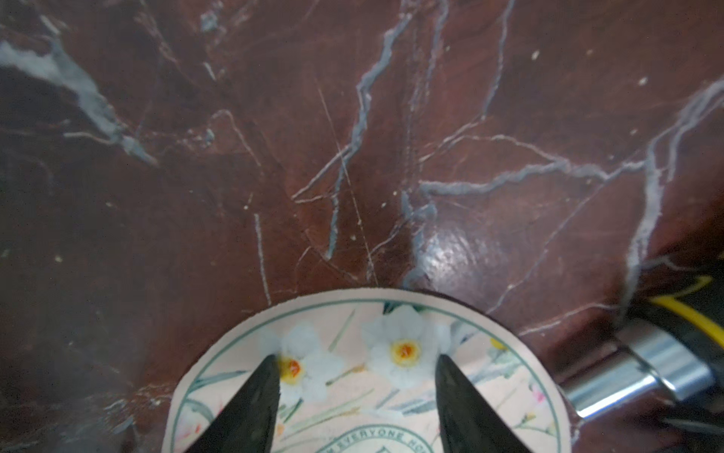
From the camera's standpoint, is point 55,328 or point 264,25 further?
point 55,328

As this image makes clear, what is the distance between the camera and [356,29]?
0.239 ft

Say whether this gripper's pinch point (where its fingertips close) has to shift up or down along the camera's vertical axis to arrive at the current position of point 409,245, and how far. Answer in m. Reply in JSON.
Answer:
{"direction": "up", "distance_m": 0.043}

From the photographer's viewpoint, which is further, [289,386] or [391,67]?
[289,386]

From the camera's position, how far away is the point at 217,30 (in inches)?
2.86

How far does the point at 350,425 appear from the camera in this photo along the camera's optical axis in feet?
0.350

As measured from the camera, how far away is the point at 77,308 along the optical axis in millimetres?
94

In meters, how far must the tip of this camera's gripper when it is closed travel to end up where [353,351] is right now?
0.006

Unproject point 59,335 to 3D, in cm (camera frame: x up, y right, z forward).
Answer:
(-4.0, -11.3, 9.7)

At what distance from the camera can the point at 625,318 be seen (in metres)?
0.098

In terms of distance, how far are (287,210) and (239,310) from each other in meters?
0.041

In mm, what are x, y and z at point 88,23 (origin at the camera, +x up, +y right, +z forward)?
(53, -76, 72)

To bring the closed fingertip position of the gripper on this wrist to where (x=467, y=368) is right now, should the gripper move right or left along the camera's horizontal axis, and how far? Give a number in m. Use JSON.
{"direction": "right", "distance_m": 0.044}

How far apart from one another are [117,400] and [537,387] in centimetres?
17.2

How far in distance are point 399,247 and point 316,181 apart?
0.118 feet

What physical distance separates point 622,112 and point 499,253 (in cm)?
5.4

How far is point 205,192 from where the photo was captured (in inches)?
3.31

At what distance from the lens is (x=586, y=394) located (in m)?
0.090

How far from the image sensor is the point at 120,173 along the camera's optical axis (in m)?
0.082

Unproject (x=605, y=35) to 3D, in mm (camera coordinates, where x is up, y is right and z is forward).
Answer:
(51, 73, 74)

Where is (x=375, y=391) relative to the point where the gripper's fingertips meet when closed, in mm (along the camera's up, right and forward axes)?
(-13, 7, 7)

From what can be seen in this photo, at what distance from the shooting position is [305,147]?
0.081 meters

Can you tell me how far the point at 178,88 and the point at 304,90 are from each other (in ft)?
0.124

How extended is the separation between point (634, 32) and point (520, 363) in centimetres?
10.8

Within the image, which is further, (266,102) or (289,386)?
(289,386)
